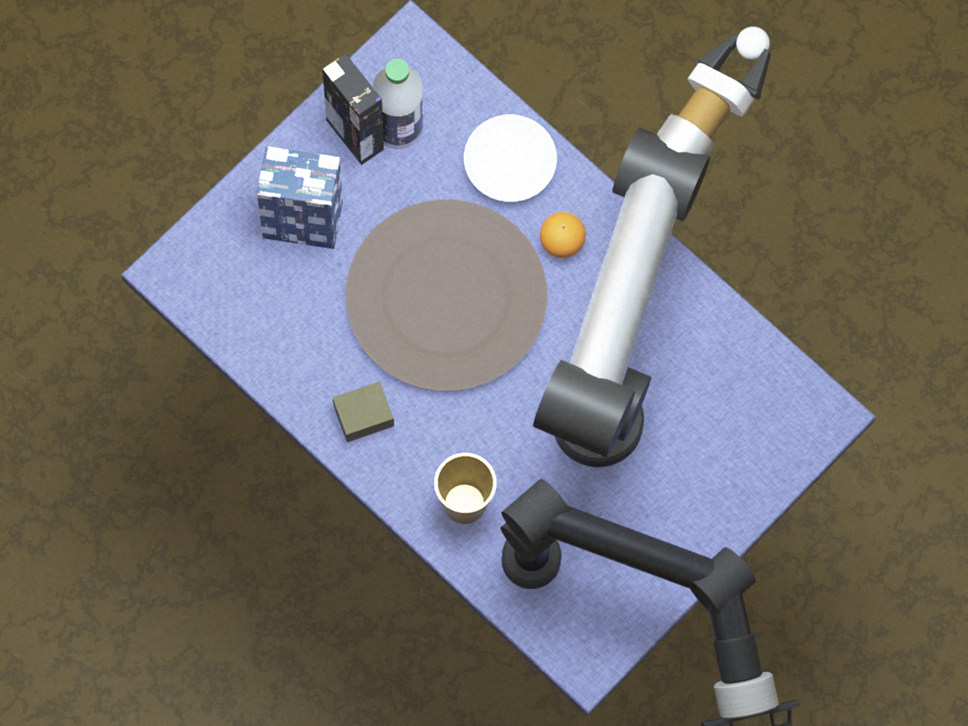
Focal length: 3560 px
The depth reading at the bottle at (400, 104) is 4.65 meters.
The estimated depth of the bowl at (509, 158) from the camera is 4.79 meters.
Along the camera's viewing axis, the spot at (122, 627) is 5.51 meters out.
